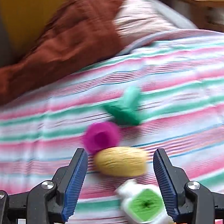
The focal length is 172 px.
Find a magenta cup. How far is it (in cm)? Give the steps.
Position in the image: (101, 137)
Edges: (83, 143), (119, 129)
Apparent size = sqrt((119 - 83)^2 + (143 - 129)^2) = 39 px
True size: about 5.7 cm
Depth = focal length * true size / apparent size = 172 * 5.7 / 39 = 25.1 cm
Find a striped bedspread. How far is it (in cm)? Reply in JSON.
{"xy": [193, 90], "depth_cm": 30.5}
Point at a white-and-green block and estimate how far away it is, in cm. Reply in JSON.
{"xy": [146, 207], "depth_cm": 15.7}
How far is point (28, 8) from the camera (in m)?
0.70
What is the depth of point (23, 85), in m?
0.38
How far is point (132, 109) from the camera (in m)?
0.28
